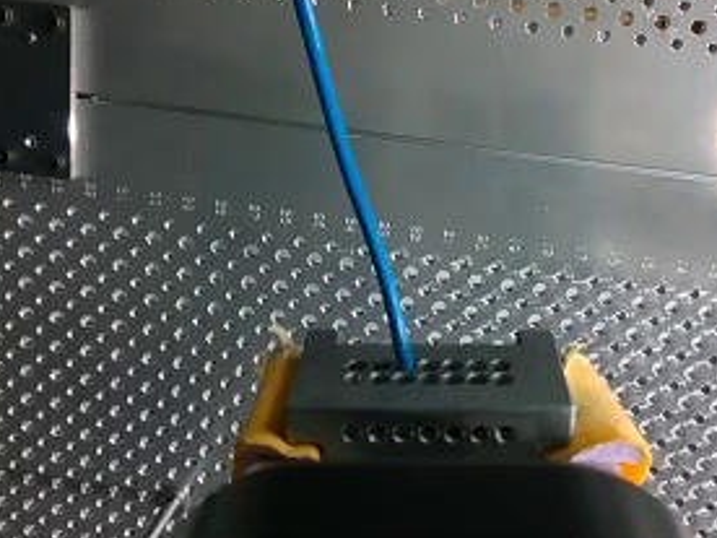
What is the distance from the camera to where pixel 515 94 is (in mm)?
441

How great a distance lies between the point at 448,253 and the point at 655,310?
0.131m

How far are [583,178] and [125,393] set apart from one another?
322 mm

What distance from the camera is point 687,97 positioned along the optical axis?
1.408 ft

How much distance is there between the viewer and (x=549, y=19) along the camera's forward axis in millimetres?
428

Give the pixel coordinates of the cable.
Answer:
[349,165]

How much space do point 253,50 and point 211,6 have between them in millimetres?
33

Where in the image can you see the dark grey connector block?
(429, 393)

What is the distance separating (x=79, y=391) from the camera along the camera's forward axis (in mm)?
529

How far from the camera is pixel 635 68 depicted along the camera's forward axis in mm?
429

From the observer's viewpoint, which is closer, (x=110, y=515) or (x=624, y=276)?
(x=624, y=276)

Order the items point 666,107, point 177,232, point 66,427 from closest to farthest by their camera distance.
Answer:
point 666,107
point 177,232
point 66,427

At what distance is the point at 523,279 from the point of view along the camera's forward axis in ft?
1.540

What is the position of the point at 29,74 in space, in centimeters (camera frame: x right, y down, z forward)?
(-18.9, -11.3, 47.2)

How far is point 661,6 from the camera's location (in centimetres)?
41.8

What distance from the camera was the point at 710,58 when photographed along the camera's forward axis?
422 mm

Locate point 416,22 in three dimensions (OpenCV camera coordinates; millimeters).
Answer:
(33, -138, 438)

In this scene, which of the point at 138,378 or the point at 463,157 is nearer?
the point at 463,157

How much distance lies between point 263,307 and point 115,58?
169mm
